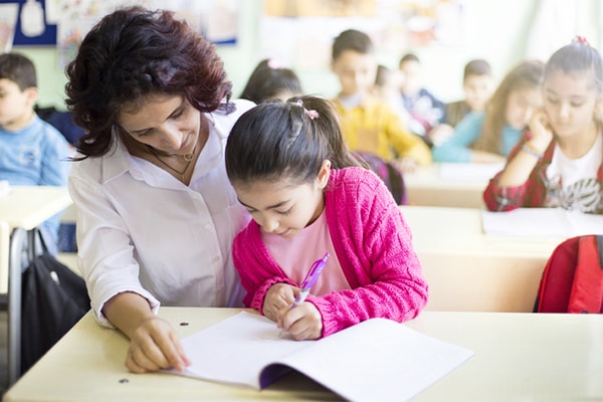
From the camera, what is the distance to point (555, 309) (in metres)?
1.40

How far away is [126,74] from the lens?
1.09 meters

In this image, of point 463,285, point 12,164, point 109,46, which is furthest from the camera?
point 12,164

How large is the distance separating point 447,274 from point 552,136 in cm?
59

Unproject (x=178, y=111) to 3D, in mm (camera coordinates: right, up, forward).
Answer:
(-201, 147, 1164)

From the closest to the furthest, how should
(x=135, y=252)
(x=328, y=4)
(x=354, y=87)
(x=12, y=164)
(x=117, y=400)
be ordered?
(x=117, y=400)
(x=135, y=252)
(x=12, y=164)
(x=354, y=87)
(x=328, y=4)

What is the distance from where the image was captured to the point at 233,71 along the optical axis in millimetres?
4273

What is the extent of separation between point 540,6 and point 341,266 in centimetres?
316

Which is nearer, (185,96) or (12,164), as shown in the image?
(185,96)

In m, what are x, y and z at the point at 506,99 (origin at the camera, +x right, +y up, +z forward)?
(0.84, 0.42, 2.94)

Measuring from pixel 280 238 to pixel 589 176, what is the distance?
0.86 m

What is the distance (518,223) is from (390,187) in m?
0.58

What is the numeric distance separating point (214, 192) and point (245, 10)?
3142 mm

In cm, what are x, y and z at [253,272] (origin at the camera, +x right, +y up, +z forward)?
(-8, -13, 125)

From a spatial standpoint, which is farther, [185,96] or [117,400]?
[185,96]

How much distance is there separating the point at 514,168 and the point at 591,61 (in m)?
0.65

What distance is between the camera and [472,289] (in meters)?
1.54

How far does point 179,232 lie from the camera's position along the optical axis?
1301 mm

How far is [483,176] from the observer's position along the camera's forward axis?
269 centimetres

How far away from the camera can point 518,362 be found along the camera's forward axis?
39.5 inches

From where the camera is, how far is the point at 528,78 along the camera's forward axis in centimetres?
255

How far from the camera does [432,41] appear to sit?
13.5ft

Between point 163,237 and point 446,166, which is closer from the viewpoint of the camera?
point 163,237
